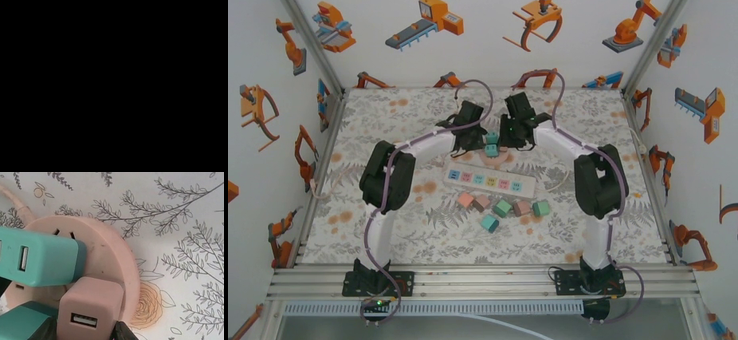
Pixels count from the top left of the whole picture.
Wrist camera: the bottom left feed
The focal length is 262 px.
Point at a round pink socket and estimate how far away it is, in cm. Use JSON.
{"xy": [105, 250], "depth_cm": 16.1}
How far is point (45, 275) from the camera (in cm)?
13.0
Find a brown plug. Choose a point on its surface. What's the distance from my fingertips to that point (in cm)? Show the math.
Where the fingertips would meet: pixel (86, 326), depth: about 14.9 cm
Brown plug: pixel (87, 317), depth: about 12.3 cm
Ahead = object depth - fingertip depth = 12.3 - 14.9 = -2.6 cm
Right of the fingertips: about 0.1 cm
Down from the fingertips: about -0.8 cm
Straight-line distance = sqrt(ahead^2 + right^2 + down^2) = sqrt((-2.6)^2 + 0.1^2 + (-0.8)^2) = 2.7 cm
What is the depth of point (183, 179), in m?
0.174
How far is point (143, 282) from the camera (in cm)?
20.0
